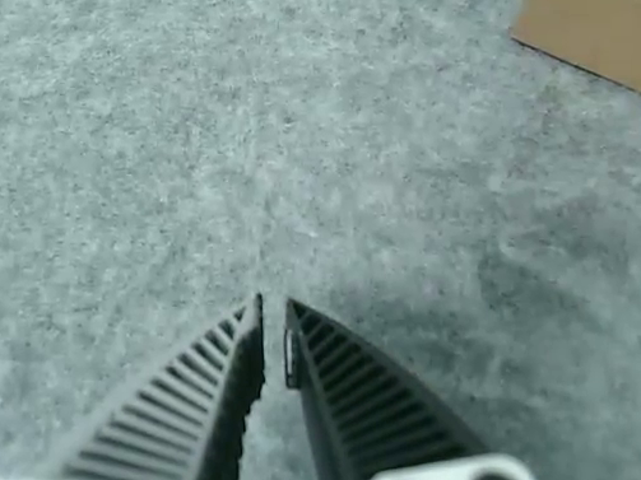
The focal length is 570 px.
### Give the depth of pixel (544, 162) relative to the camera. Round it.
around 18 centimeters

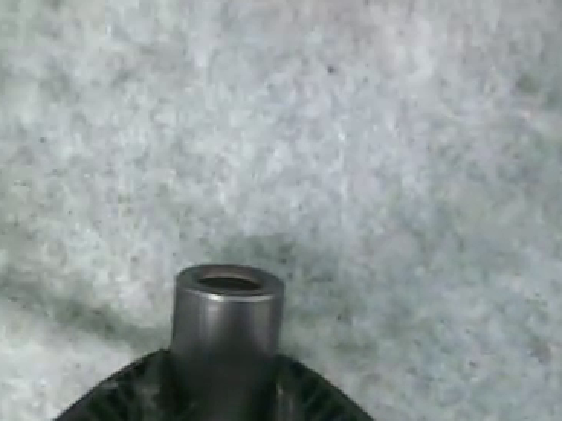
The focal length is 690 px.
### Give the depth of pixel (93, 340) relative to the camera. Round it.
around 13 centimeters

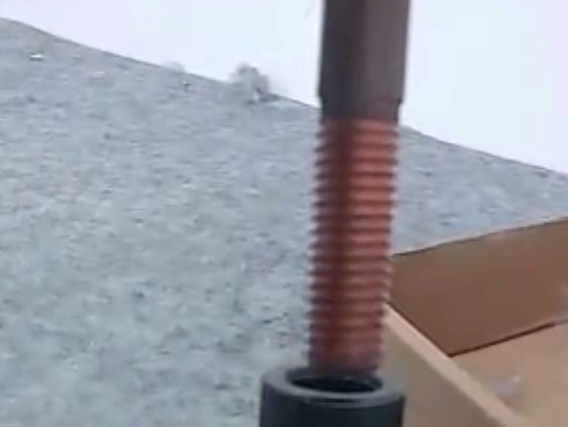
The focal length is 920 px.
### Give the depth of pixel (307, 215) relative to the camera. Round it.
around 39 centimeters

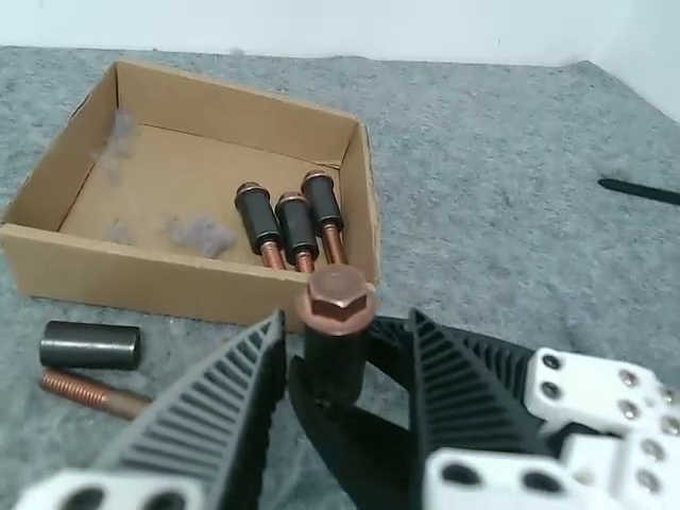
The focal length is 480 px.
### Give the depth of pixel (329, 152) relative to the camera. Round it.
around 32 centimeters

